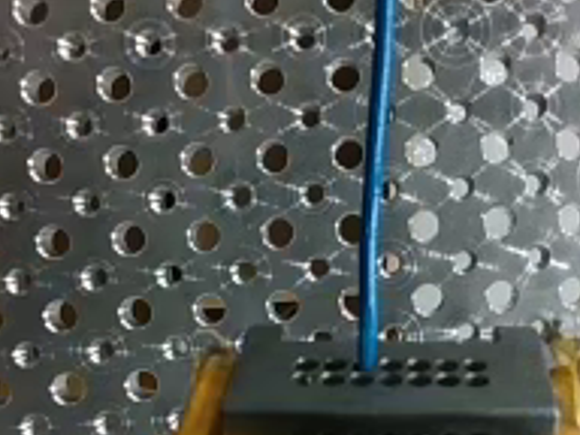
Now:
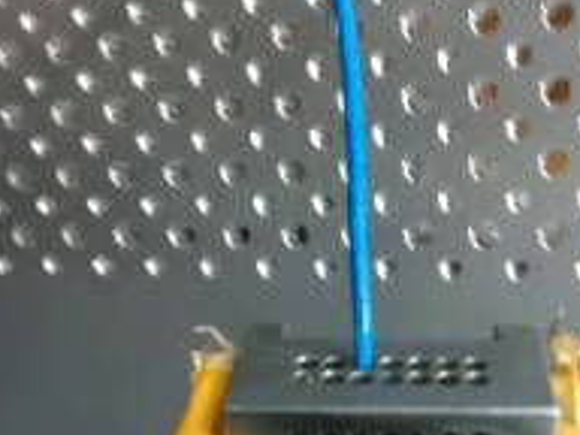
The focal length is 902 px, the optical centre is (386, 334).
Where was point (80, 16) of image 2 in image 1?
out of view
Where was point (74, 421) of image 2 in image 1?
out of view
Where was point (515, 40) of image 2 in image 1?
out of view
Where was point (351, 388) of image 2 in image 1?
moved
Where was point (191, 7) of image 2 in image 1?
out of view
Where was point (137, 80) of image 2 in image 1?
out of view
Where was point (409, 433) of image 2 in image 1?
moved
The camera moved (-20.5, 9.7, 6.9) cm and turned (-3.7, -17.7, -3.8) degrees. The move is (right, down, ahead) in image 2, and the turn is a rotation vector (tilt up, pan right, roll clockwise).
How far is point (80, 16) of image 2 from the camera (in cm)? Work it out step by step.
Same point in image 1: out of view, so can't triangulate
Estimated depth ≈ 29.2 cm
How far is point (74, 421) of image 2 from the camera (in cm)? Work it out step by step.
Same point in image 1: out of view, so can't triangulate
Estimated depth ≈ 31.9 cm
